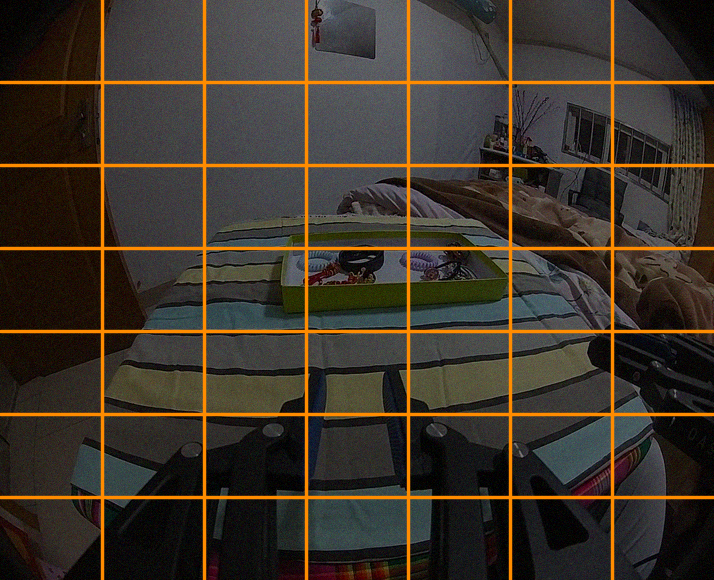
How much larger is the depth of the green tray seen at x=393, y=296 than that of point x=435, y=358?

5 cm

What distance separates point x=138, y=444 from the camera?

15 cm

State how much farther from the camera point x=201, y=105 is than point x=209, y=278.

49 cm

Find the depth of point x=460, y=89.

154 cm

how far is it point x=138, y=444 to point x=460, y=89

252 cm

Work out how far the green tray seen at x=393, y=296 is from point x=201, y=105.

126 cm

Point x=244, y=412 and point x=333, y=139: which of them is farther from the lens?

Point x=333, y=139

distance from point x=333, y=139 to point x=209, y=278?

130 cm

